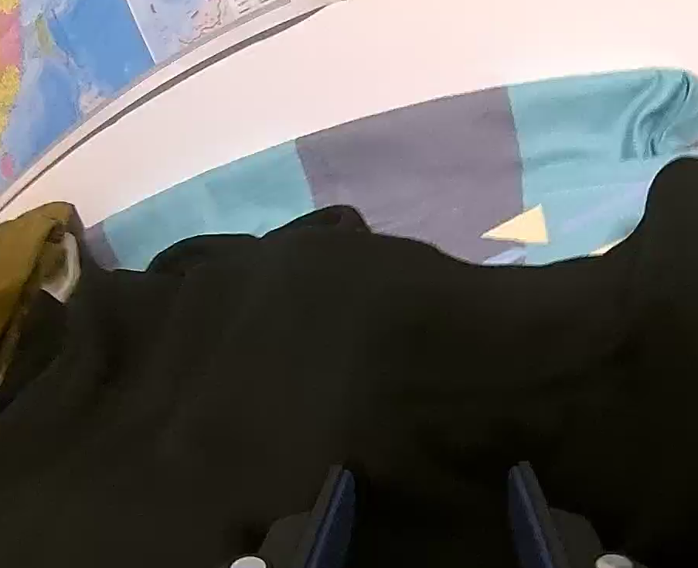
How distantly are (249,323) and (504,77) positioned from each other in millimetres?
252

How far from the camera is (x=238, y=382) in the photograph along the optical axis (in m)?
0.161

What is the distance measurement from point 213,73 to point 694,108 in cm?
36.6

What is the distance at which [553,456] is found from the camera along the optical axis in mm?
114

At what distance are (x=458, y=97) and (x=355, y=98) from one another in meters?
0.077

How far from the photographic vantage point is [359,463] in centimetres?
12.6

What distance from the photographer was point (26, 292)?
38.2 cm

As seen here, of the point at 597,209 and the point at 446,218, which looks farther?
the point at 446,218

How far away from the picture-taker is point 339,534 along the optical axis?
9.8 cm

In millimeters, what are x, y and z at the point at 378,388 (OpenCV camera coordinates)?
(9, 31, 139)

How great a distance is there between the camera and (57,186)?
1.537ft

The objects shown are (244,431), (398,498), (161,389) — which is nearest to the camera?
(398,498)

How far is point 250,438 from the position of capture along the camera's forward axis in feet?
0.475

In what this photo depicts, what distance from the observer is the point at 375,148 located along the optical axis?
349 mm

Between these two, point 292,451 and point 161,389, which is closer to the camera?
point 292,451

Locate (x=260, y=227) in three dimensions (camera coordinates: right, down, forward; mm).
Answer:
(-77, -50, 408)

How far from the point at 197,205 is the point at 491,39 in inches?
11.14
